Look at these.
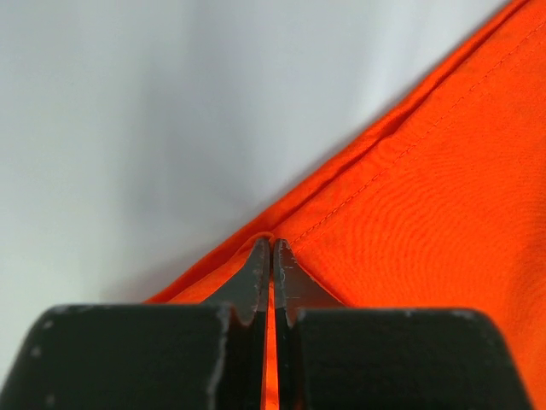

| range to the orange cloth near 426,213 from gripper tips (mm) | 75 |
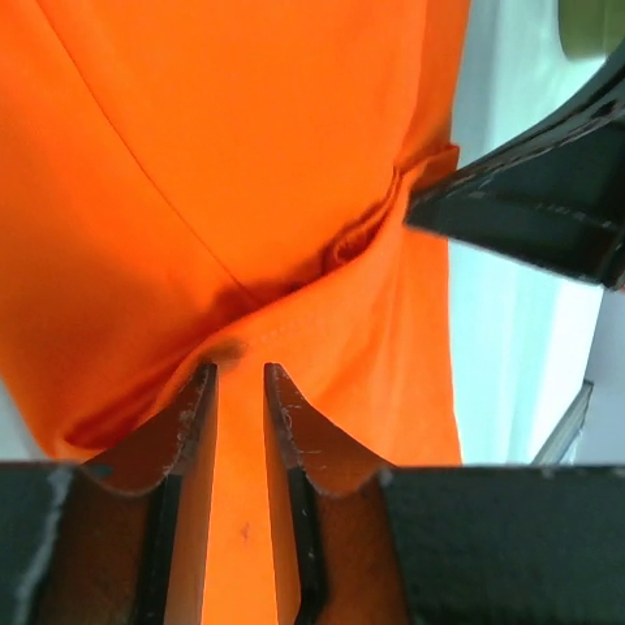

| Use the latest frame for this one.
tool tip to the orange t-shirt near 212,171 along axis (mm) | 50 |
